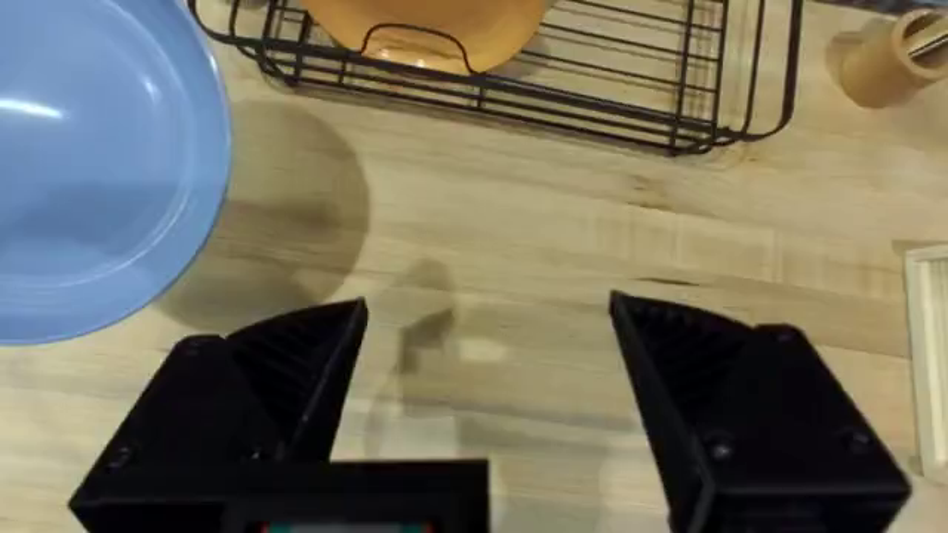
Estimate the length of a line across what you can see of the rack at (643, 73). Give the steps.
True size ≈ 38.7 cm
Edges: (273, 77), (796, 77)
Apparent size = 796 - 273 = 523 px
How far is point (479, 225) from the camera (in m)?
0.433
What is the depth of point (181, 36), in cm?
22.5
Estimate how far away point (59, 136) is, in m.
0.238
